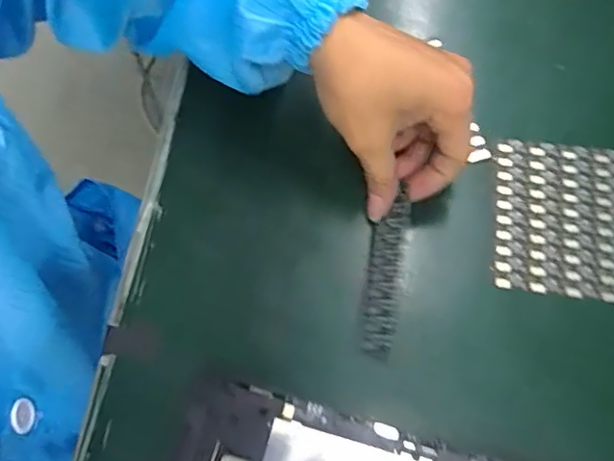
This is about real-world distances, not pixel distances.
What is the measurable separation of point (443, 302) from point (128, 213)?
12.67 inches

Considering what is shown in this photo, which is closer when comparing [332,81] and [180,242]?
[332,81]

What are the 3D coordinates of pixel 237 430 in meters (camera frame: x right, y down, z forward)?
(-0.035, 0.100, 0.284)

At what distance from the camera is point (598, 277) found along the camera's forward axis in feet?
1.094

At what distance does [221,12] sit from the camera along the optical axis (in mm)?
303

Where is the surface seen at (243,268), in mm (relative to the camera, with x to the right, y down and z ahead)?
(-39, 23, 347)

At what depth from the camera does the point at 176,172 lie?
1.220ft

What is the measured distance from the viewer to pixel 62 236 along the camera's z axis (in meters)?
0.361

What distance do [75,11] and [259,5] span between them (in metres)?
0.144

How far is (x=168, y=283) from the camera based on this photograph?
341 millimetres

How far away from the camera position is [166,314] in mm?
332

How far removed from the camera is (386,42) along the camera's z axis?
0.293 meters

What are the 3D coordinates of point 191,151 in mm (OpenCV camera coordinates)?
(-78, -53, 382)

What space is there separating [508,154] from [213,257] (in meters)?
0.198

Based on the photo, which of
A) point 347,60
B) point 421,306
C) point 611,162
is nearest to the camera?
point 347,60

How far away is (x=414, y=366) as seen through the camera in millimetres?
314

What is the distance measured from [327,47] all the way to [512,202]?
0.495ft

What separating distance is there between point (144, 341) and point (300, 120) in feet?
0.602

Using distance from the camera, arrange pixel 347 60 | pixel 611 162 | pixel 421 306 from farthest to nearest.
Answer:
1. pixel 611 162
2. pixel 421 306
3. pixel 347 60

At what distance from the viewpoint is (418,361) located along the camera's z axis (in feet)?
1.035

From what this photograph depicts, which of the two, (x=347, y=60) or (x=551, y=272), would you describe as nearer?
(x=347, y=60)

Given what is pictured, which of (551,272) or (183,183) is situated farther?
(183,183)

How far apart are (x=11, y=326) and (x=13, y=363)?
0.86 inches
